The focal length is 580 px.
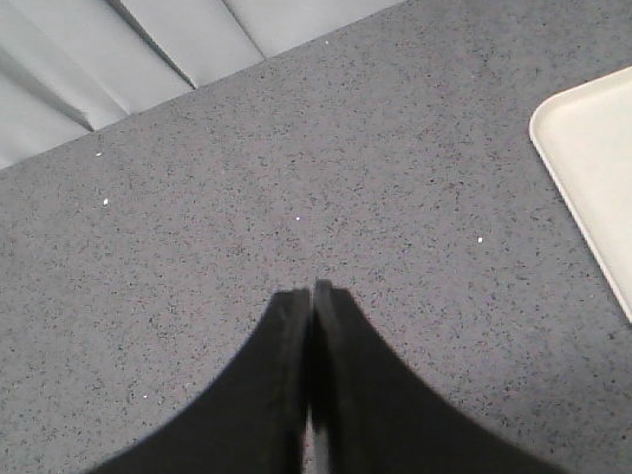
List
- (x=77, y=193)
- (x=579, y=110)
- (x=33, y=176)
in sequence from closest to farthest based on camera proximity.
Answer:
(x=579, y=110)
(x=77, y=193)
(x=33, y=176)

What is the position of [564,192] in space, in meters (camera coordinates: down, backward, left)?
(-0.033, -0.419, -0.178)

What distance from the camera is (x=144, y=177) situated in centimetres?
61.1

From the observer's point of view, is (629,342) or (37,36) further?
(37,36)

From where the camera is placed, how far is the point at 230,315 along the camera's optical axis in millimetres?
489

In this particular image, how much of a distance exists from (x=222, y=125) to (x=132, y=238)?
0.485 feet

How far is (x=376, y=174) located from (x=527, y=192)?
12.6 centimetres

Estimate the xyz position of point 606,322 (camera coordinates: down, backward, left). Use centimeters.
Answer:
(5.4, -38.0, -18.6)

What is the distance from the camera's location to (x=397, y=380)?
81 millimetres

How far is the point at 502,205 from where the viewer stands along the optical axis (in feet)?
1.466

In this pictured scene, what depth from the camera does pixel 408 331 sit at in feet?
1.400

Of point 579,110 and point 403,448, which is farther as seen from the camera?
point 579,110

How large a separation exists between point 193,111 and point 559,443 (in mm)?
474

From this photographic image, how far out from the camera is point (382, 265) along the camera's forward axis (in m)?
0.460

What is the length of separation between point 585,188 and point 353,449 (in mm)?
412

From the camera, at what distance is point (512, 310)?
16.00 inches

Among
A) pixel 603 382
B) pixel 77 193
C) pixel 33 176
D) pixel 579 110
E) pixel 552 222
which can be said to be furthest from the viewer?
pixel 33 176

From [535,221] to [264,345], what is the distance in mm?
380

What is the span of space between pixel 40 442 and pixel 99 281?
144 mm

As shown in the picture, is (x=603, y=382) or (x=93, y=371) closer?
(x=603, y=382)

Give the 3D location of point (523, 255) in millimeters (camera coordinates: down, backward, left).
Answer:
(13, -421, -149)

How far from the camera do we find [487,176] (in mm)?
463

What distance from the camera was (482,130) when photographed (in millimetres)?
485
